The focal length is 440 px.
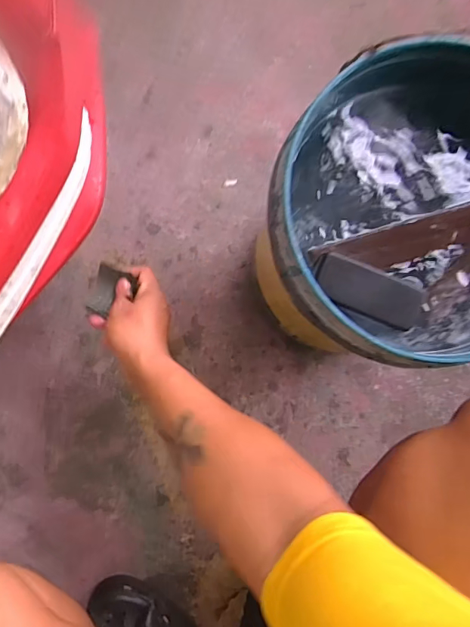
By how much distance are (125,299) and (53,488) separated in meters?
0.362

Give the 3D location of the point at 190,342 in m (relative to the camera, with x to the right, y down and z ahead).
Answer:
(-0.073, 0.049, 0.704)

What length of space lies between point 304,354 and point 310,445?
0.147m

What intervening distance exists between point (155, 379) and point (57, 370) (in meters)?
0.308

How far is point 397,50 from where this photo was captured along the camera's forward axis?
1.467ft

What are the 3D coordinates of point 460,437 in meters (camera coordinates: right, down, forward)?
(0.187, 0.104, 0.376)

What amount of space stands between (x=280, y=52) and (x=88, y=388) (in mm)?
661

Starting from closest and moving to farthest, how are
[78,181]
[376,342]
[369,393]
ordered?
[376,342] → [78,181] → [369,393]

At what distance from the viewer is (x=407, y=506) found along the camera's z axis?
37.0 cm

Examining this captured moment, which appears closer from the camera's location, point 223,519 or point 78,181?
point 223,519

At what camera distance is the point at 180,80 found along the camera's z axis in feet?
2.523

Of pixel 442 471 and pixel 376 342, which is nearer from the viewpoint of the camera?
pixel 442 471

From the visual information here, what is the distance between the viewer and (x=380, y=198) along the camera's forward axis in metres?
0.495

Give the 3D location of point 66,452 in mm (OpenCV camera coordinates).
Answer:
(-262, 218, 661)

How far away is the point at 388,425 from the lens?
28.96 inches

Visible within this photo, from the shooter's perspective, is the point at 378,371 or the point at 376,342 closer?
the point at 376,342

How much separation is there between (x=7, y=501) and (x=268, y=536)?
510 mm

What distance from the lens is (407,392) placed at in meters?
0.754

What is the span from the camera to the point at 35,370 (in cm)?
66.4

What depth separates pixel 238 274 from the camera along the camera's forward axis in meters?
0.731

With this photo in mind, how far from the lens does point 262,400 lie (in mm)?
710

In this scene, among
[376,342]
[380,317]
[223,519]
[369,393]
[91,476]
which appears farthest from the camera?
[369,393]

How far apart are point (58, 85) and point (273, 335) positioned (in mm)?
459
